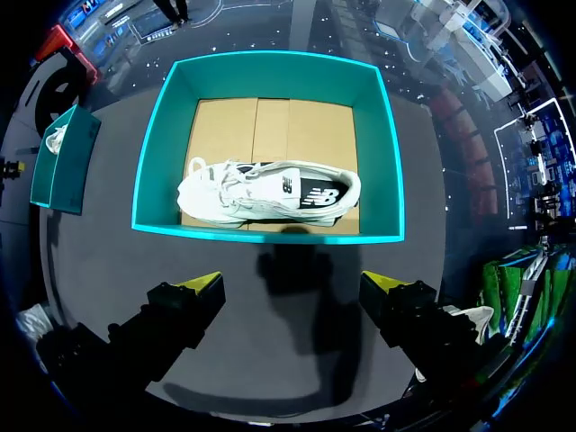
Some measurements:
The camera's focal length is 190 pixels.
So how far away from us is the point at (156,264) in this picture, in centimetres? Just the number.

31.8

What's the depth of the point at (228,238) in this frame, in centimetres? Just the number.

20.4

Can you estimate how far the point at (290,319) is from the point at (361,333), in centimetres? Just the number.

16.8

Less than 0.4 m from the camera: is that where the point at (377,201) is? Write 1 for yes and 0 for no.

1

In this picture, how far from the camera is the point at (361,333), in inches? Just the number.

13.2

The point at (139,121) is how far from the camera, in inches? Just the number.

13.6

